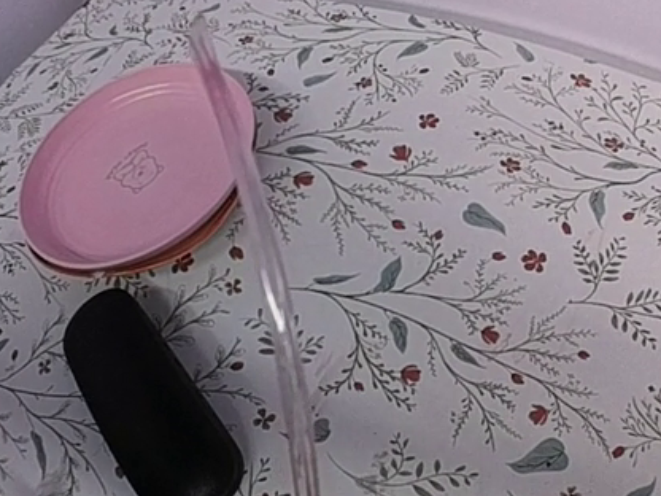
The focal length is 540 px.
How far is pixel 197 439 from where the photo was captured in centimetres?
26.4

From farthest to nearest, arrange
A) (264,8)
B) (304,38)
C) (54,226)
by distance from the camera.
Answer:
(264,8) → (304,38) → (54,226)

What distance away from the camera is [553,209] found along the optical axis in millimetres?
350

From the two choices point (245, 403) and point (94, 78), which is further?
point (94, 78)

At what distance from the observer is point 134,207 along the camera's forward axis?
0.381m

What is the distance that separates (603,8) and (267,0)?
1.110ft

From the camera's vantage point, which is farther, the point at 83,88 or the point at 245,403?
the point at 83,88

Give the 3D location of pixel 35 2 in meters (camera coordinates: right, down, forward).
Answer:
(-0.404, -0.351, 0.629)

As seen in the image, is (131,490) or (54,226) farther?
(54,226)

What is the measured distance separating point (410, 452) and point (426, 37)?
363 millimetres

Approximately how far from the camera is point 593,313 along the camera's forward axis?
30.5 centimetres

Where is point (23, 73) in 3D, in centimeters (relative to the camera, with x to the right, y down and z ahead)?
(-36.6, -21.7, 56.1)

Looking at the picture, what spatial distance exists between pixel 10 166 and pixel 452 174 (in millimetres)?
409

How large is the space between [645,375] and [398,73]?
305 millimetres

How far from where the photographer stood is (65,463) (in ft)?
0.970

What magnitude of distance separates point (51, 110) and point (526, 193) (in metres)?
0.458

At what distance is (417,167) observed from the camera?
38.4 centimetres

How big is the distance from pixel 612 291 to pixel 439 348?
0.120m

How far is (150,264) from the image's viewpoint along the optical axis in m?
0.338

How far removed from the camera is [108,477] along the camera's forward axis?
0.288 metres

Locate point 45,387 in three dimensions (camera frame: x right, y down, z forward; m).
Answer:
(-0.195, 0.093, 0.327)

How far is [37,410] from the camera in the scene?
1.043 feet

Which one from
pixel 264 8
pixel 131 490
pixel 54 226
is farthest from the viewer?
pixel 264 8
